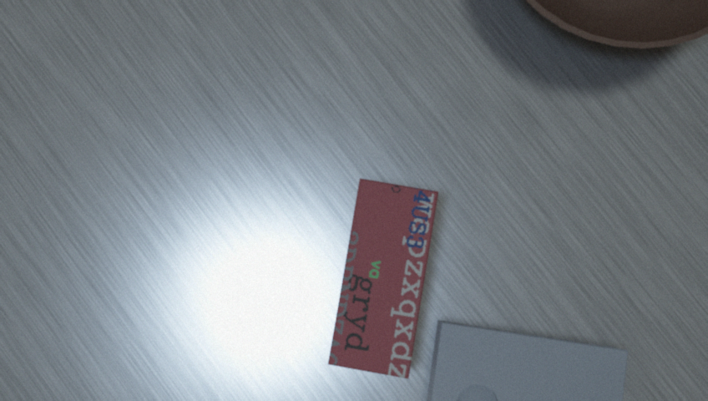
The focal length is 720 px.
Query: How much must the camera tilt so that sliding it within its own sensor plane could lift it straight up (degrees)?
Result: ~84°
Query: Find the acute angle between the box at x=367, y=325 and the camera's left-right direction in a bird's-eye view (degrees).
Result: ~80°
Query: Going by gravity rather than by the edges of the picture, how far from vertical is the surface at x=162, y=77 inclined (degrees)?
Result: ~90°
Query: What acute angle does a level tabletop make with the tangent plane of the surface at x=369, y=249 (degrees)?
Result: ~0°
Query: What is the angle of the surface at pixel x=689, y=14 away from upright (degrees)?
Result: ~38°
